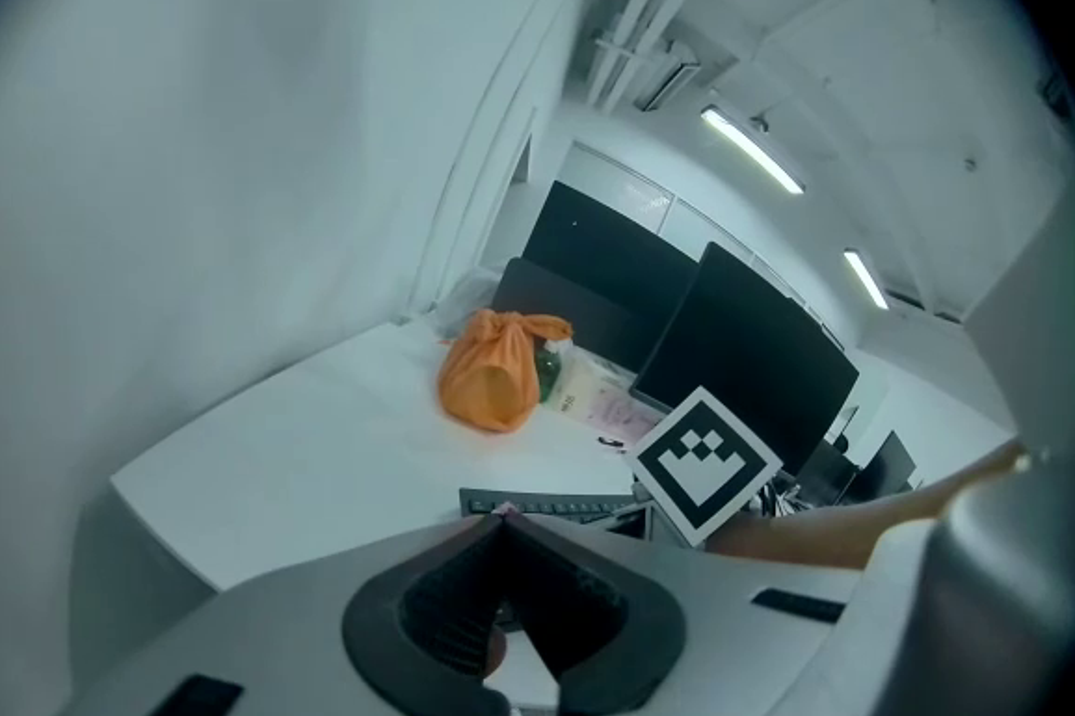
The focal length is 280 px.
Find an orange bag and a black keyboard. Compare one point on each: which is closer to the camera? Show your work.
Orange bag: pixel (488, 384), depth ≈ 38.0 cm
Black keyboard: pixel (583, 508), depth ≈ 30.8 cm
Depths: 30.8 < 38.0
Closer to the camera: black keyboard
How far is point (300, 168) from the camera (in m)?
0.240
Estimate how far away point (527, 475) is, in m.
0.372
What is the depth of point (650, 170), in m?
2.179
